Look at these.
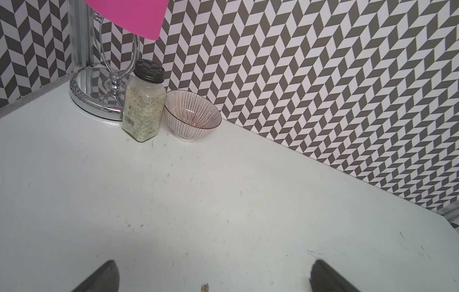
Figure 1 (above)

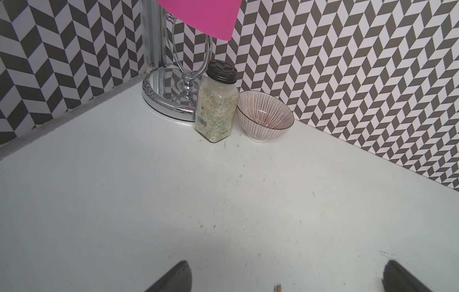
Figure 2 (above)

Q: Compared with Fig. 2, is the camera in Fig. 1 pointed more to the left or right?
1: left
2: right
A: 2
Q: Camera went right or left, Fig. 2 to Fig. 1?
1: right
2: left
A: 1
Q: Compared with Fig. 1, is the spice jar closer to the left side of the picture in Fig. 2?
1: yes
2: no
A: 2
